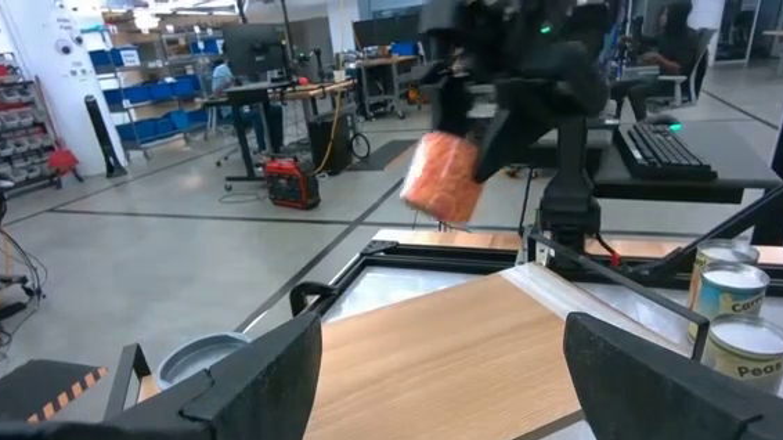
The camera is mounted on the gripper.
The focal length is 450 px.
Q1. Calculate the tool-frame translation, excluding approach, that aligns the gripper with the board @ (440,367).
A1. right by 1.8 cm / down by 15.0 cm

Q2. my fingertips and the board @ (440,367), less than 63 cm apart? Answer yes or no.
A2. yes

